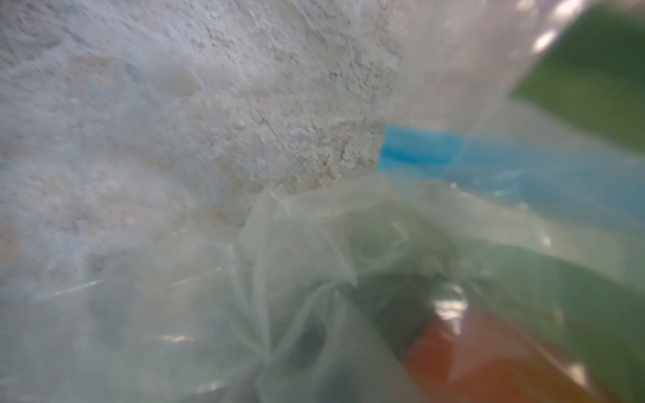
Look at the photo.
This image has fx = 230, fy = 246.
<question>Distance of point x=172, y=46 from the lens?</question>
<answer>~0.079 meters</answer>
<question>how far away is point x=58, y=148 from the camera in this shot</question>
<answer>~0.073 meters</answer>
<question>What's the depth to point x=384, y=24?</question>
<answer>~0.098 meters</answer>
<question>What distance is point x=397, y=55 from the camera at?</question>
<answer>~0.100 meters</answer>
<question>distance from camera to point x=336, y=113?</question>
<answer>~0.095 meters</answer>
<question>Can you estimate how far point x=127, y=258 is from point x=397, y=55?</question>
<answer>~0.135 meters</answer>
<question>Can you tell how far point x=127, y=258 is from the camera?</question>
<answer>~0.084 meters</answer>
